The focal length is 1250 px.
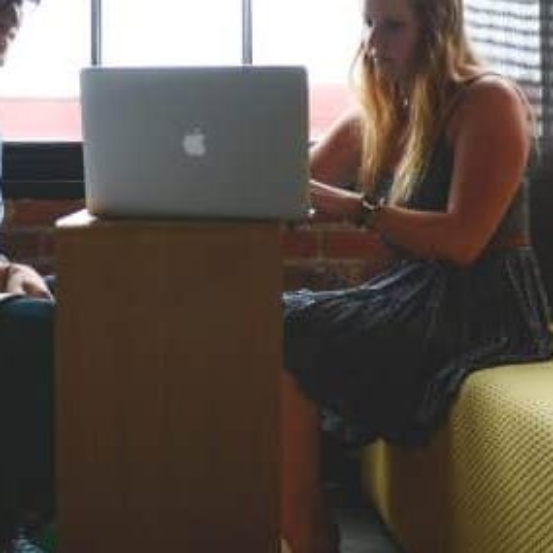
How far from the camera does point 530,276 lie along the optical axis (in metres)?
2.29

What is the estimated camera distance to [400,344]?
2201mm

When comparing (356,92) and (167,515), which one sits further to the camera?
(356,92)

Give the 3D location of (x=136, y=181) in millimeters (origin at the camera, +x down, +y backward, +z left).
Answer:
(-149, -1953, 219)

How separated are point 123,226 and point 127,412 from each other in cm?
29

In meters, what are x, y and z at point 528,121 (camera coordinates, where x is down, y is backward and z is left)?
(-0.29, -2.31, -0.46)

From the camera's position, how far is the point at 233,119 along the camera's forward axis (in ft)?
6.33

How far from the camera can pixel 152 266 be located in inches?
76.8

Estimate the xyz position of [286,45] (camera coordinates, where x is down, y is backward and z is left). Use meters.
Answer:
(-0.58, -3.10, -0.03)

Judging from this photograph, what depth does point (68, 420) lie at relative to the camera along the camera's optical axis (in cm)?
197

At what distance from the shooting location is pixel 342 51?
10.2 ft

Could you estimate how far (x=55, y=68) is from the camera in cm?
309

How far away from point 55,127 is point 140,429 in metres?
1.30

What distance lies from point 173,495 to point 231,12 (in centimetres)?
149

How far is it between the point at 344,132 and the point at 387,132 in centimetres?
18

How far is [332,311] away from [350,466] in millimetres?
819

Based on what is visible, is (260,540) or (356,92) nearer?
(260,540)

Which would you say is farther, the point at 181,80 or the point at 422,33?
the point at 422,33

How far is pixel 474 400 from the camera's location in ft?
6.54

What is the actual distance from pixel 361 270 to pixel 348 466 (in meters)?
0.46

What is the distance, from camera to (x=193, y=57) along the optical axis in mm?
3109
